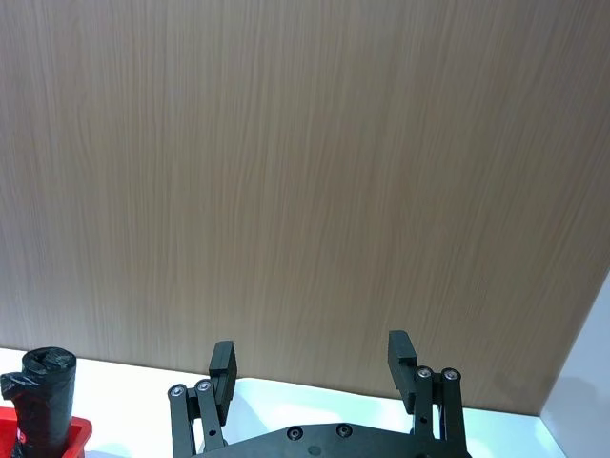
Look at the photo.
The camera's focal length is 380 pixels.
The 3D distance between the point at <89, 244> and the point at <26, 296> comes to 5.4 inches.
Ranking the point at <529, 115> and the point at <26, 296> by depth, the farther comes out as the point at <26, 296>.
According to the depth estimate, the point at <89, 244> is 19.6 inches from the camera.
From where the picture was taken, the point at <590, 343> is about 19.3 inches away.
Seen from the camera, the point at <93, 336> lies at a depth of 21.8 inches.
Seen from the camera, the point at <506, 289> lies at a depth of 19.3 inches.
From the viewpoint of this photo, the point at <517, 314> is 19.8 inches away.
